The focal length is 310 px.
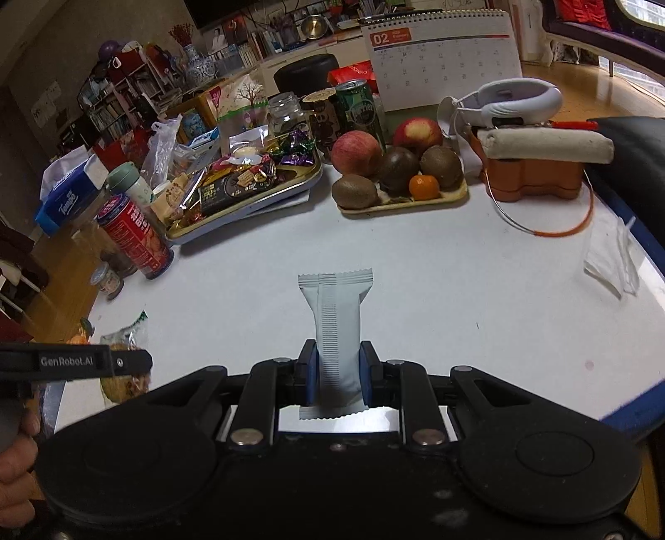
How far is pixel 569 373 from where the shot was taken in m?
0.211

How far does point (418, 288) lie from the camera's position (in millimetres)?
324

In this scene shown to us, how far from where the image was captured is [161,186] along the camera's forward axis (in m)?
0.579

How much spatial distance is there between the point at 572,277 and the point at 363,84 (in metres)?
0.396

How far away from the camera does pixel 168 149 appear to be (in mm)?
607

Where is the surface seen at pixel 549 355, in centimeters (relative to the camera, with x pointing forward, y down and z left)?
(23.0, 7.7, -19.1)

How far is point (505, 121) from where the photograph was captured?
333mm

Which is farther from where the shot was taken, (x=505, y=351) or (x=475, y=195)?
(x=475, y=195)

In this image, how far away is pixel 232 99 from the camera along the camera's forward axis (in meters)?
0.614

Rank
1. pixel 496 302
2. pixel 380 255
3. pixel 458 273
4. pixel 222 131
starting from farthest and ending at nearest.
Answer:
pixel 222 131 → pixel 380 255 → pixel 458 273 → pixel 496 302

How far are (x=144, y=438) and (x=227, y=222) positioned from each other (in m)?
0.469

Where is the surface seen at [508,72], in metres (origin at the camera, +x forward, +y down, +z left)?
(0.373, -0.326, -0.275)

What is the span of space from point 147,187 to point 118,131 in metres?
2.792

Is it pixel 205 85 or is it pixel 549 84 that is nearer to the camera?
pixel 549 84

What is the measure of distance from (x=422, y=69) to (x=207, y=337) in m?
0.509

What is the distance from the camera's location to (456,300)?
0.301 metres

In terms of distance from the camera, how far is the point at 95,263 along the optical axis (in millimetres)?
509

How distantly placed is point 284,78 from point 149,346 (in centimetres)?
158.9

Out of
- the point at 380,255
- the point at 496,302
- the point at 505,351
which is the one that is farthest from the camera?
the point at 380,255

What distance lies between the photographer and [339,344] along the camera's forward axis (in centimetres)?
13.8

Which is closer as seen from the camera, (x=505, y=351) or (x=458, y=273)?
(x=505, y=351)

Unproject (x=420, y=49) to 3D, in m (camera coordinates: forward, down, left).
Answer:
(0.387, -0.351, -0.127)

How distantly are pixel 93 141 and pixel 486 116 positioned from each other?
3407 millimetres
